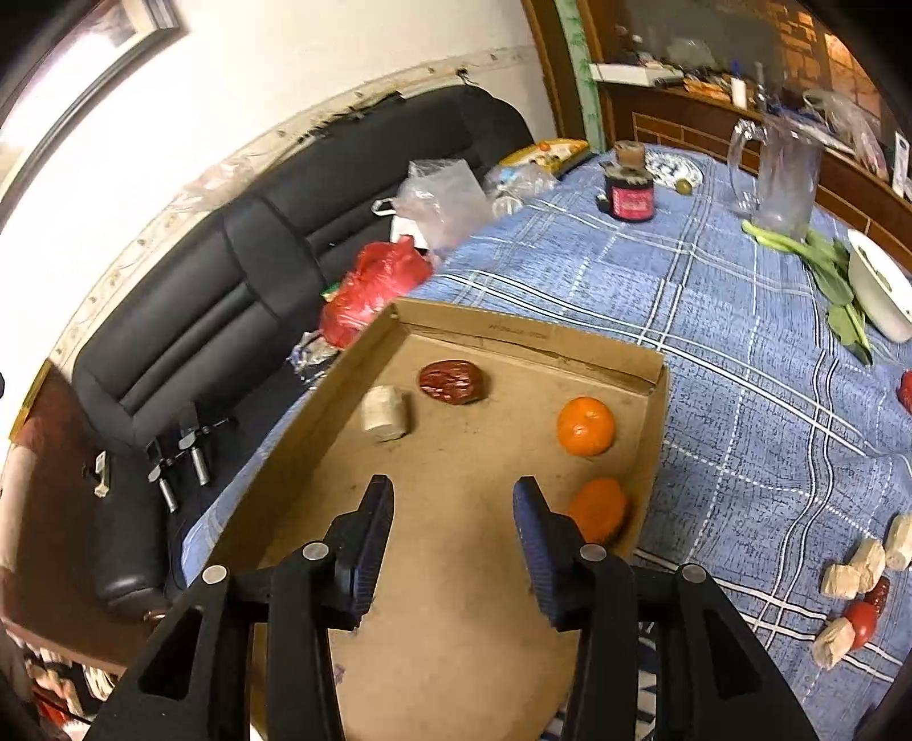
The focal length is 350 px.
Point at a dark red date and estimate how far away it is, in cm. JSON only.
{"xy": [452, 382], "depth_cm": 22.1}
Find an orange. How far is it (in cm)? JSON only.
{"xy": [599, 508], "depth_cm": 15.0}
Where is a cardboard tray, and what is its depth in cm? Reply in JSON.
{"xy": [530, 342], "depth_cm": 22.6}
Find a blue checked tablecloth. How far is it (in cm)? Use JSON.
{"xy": [713, 320], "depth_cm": 21.4}
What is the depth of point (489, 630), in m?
0.150
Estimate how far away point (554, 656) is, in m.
0.132
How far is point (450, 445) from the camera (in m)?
0.219
